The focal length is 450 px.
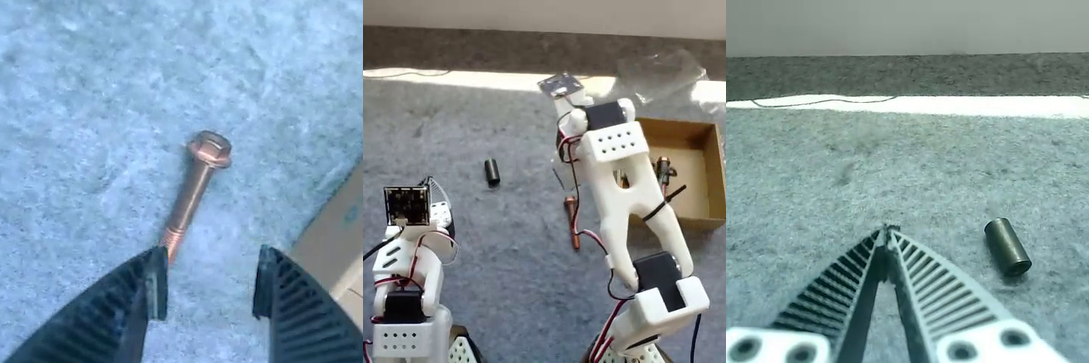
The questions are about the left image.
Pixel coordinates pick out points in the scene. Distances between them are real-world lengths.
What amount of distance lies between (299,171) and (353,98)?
3.9 centimetres

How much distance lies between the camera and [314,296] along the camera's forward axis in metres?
0.105

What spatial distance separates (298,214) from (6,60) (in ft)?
0.477

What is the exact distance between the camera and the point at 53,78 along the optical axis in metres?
0.195

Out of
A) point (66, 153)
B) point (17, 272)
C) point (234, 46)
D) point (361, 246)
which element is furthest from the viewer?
point (17, 272)

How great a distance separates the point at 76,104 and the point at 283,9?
9.5cm

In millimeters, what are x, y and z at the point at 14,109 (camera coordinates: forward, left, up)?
(201, 72, 32)

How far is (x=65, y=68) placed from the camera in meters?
0.193

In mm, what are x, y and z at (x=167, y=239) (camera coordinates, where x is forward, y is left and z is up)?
(212, 7, -27)

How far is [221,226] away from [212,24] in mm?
91

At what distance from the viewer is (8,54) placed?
193 mm

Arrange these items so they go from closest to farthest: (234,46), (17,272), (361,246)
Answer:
(361,246), (234,46), (17,272)

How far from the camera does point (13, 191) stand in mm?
214

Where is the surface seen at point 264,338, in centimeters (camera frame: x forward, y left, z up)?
(23.6, -4.3, -8.2)

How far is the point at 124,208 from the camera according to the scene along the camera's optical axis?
0.704 feet

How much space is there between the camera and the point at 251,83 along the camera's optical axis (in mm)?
191

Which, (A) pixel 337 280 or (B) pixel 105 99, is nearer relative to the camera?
(A) pixel 337 280

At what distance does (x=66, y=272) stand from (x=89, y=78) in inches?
3.81

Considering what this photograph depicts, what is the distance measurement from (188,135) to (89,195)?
5.5 centimetres

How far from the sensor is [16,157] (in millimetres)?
209

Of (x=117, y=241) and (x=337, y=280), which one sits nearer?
(x=337, y=280)

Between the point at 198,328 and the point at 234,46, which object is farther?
the point at 198,328

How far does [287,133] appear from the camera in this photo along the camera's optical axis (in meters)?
0.197
